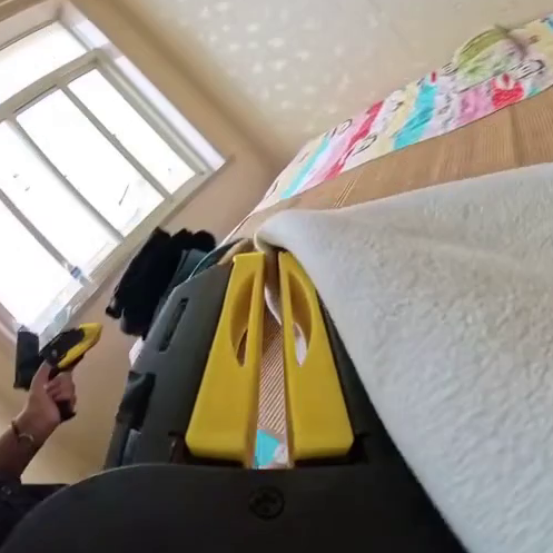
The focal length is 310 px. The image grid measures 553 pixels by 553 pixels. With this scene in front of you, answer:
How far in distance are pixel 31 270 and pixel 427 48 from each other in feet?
8.506

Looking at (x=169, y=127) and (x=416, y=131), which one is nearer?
(x=416, y=131)

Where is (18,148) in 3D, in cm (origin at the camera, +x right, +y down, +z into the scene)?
(-176.7, -85.8, 157.7)

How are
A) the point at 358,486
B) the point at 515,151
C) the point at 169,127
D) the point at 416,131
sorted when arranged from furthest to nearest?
the point at 169,127 > the point at 416,131 > the point at 515,151 > the point at 358,486

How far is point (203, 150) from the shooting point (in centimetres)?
216.8

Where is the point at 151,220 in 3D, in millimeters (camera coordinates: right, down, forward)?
(-851, -375, 2004)

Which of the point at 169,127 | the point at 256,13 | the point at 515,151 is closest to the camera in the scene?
the point at 515,151

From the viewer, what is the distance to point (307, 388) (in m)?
0.072

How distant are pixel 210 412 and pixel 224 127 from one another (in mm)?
2419

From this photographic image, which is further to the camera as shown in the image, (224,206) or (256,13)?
(224,206)

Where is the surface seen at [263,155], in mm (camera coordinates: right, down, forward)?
(-100, -939, 2308)

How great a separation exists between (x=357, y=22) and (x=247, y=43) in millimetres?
745

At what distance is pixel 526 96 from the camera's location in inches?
22.68

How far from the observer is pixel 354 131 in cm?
146.5

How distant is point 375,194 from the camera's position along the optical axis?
81.0 cm

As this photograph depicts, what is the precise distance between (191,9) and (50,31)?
135.3cm

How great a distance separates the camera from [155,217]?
202.1 cm

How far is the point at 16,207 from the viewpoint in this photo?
1.570 m

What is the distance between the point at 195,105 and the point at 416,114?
5.423 feet

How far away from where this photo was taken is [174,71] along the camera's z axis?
196.9 centimetres

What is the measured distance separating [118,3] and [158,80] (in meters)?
0.887

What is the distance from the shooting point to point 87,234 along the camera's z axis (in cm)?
182.4

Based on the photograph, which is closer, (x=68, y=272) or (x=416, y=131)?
(x=416, y=131)
